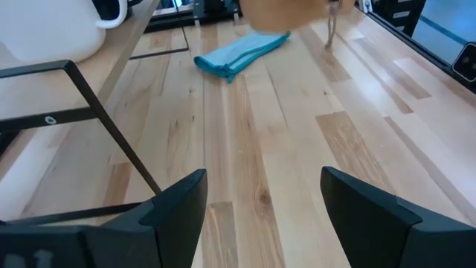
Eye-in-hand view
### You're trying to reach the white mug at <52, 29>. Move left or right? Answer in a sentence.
To reach the white mug at <52, 29>, the hand has to go left.

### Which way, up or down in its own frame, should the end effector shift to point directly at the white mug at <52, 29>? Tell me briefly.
It's up in the gripper's frame.

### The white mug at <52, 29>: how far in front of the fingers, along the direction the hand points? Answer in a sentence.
Along the gripper's pointing direction, the white mug at <52, 29> lies ahead of the fingertips by 115 mm.

